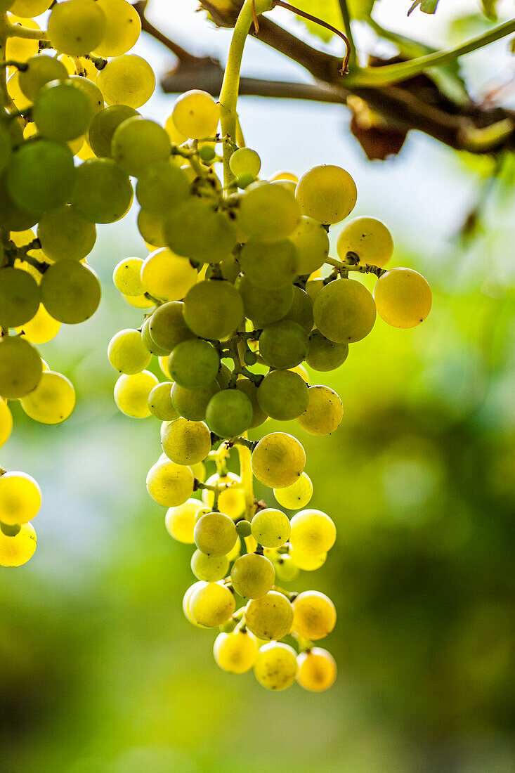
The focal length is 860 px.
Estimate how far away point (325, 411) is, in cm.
23.1
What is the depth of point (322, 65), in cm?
29.5
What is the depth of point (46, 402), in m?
0.229
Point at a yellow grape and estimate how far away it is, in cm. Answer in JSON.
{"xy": [402, 298], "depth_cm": 22.8}
